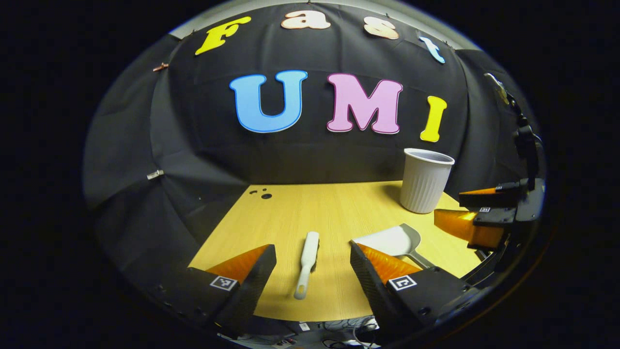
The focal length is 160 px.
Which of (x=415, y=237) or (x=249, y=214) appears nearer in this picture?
(x=415, y=237)

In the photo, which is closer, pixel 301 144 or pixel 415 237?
pixel 415 237

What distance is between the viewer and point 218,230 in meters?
0.488

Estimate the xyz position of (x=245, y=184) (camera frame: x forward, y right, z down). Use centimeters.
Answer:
(79.4, -35.0, 4.3)

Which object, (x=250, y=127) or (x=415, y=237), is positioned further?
(x=250, y=127)

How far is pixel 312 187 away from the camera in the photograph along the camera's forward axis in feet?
2.740

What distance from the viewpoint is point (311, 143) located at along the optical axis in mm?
678

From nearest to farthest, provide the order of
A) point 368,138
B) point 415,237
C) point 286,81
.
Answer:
1. point 415,237
2. point 286,81
3. point 368,138

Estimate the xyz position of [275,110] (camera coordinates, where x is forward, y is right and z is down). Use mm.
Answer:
(567, -139, -311)

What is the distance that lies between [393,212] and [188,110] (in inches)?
41.76

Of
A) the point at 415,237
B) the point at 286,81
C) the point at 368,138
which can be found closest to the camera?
the point at 415,237

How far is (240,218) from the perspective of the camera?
567mm

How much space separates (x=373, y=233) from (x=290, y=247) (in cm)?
27.2

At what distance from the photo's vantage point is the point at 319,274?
1.079 ft

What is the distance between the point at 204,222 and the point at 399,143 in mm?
1124

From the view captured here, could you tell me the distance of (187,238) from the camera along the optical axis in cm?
54.7

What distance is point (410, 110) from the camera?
0.567 metres

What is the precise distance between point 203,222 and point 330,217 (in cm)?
65.6

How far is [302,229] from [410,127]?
2.386 ft

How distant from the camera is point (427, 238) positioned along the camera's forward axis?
0.380m

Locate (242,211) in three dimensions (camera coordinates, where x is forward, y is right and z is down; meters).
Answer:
(0.624, -0.298, 0.166)

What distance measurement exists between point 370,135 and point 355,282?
26.07 inches

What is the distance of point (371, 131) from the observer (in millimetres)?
651
